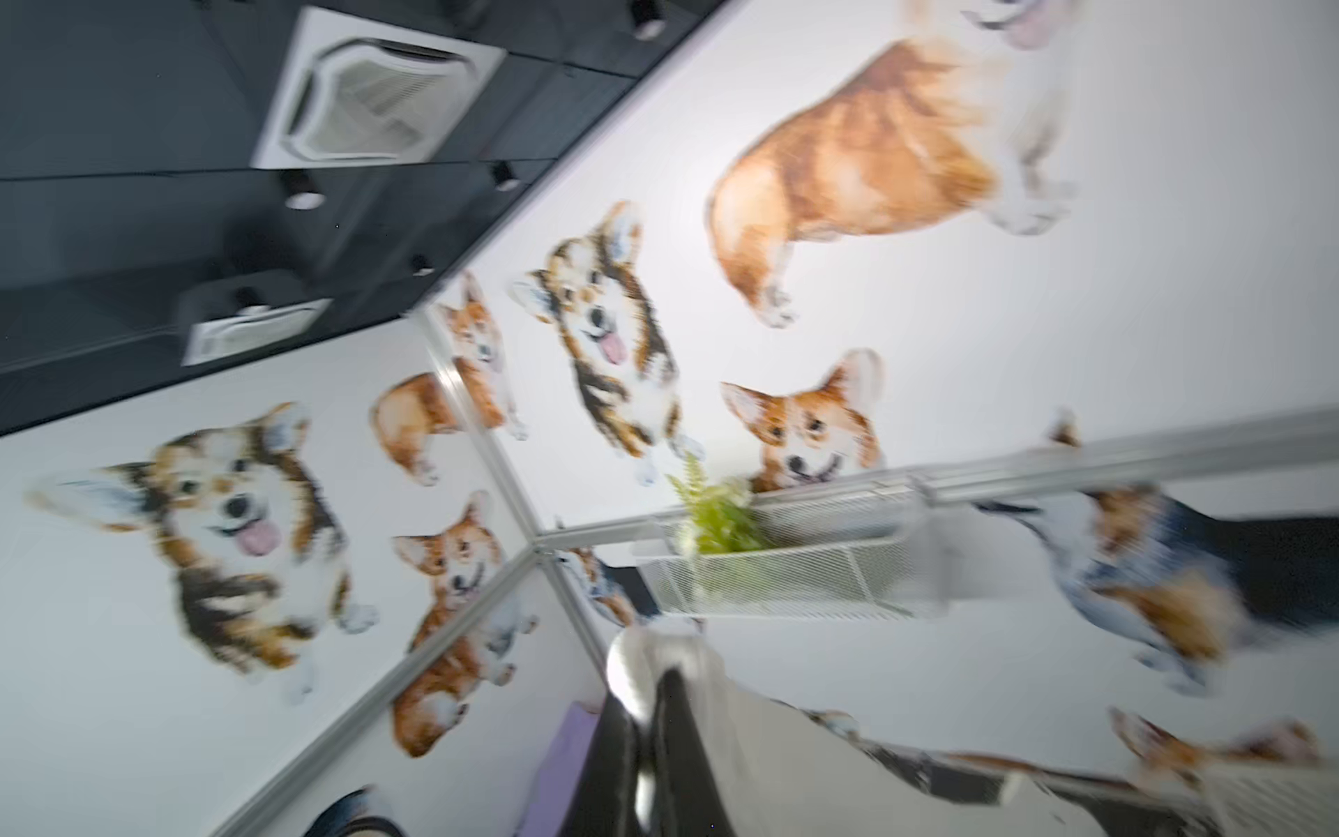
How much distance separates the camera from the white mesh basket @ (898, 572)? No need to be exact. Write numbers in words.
Fifty-two centimetres.
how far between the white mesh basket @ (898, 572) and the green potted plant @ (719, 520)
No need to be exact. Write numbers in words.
Twenty-one centimetres.
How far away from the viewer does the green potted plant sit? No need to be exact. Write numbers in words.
Sixty centimetres.
